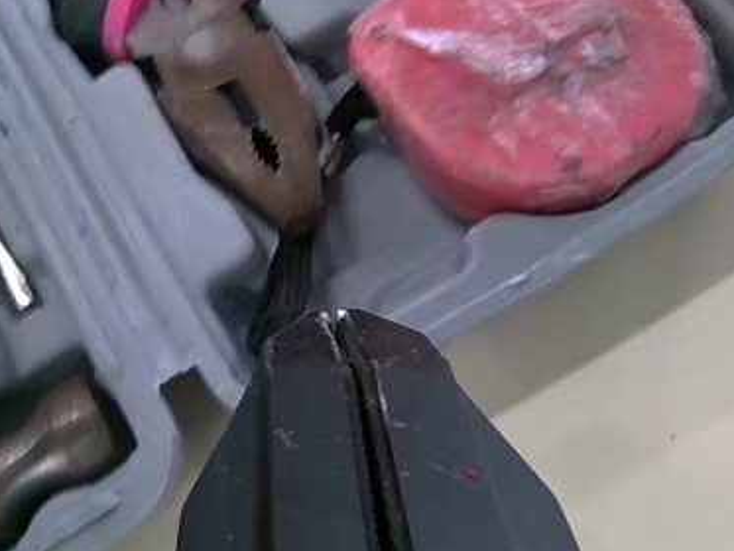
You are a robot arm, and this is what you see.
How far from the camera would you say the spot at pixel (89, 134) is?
Roughly 150 mm from the viewpoint.
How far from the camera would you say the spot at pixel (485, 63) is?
Roughly 143 mm from the viewpoint.
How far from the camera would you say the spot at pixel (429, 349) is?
Roughly 81 mm from the viewpoint.
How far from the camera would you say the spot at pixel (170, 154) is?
Roughly 148 mm from the viewpoint.
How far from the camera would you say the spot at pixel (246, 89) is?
Roughly 150 mm from the viewpoint.
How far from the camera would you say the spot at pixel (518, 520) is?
Roughly 63 mm from the viewpoint.
